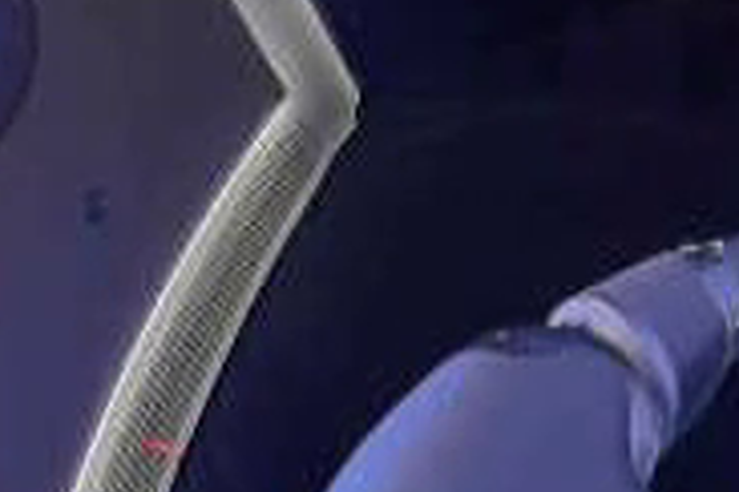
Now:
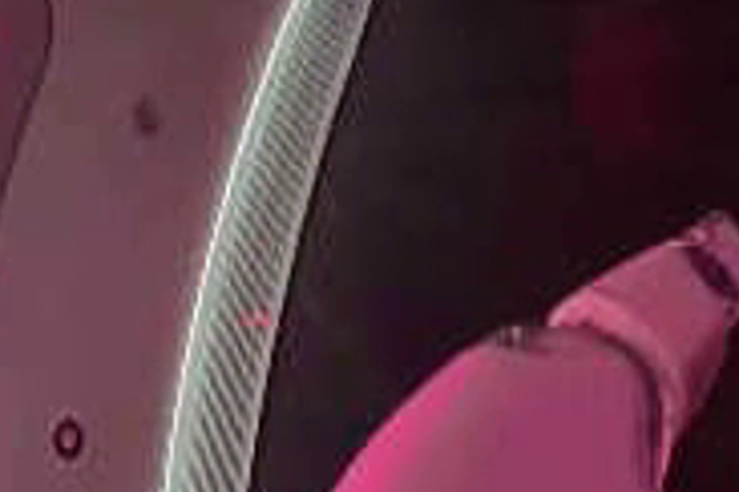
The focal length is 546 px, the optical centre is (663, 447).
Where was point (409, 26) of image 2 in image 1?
[358, 208]
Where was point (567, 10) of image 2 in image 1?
[510, 247]
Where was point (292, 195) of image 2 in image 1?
[217, 335]
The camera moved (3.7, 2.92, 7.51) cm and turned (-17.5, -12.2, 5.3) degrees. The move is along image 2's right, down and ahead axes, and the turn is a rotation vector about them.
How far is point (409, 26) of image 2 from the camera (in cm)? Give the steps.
Match in image 1: (358, 208)
Lens distortion: too large to triangulate
Estimated depth ≈ 114.6 cm
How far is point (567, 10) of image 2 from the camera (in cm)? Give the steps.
Match in image 1: (510, 247)
Lens distortion: too large to triangulate
Estimated depth ≈ 80.7 cm
